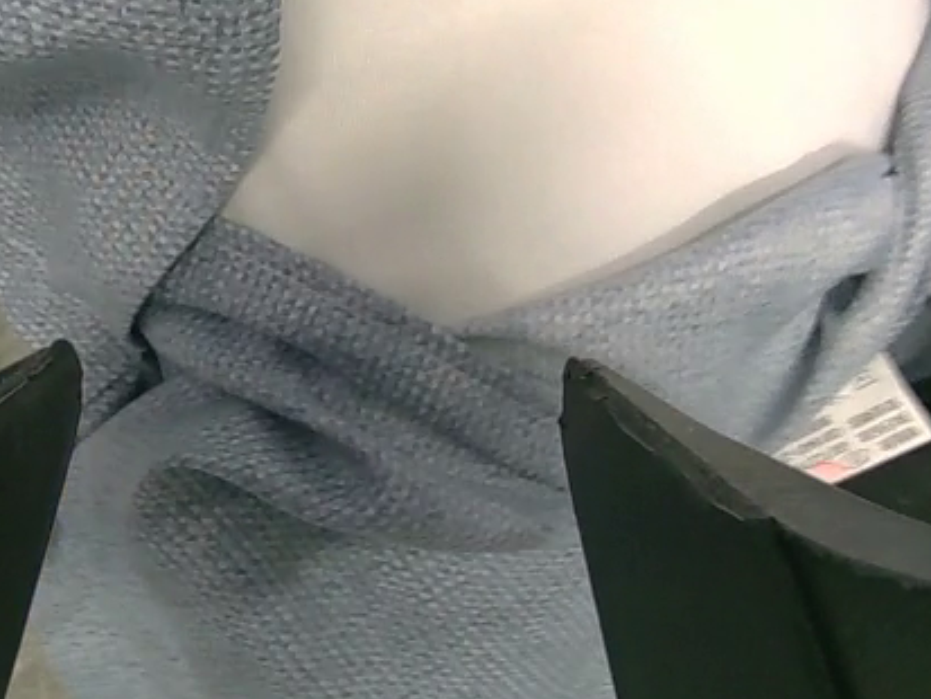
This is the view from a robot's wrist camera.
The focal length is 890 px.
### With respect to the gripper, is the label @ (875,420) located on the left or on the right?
Right.

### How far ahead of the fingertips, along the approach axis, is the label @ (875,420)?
0.030 m.

